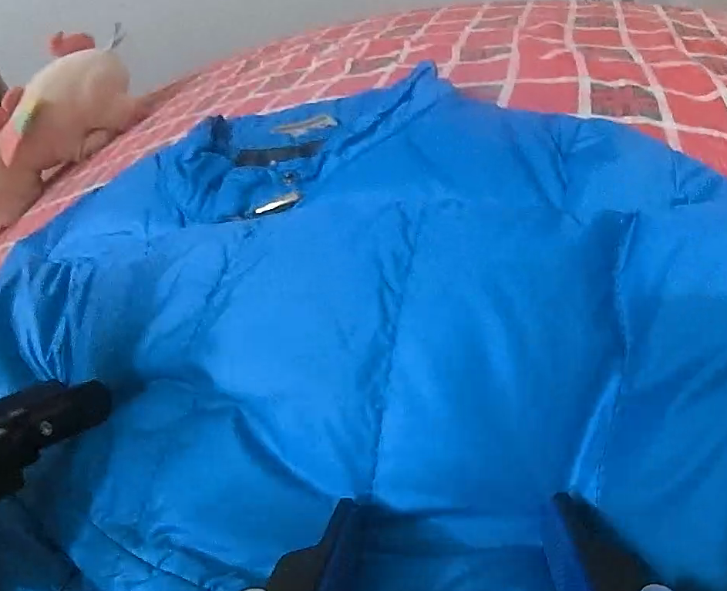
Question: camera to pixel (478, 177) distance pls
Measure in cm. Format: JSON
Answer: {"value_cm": 18.1}

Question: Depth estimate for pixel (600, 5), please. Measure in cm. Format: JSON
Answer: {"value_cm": 39.3}

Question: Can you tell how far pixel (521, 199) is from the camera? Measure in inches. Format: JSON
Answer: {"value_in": 6.5}

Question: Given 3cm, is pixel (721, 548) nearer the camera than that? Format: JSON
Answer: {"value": false}

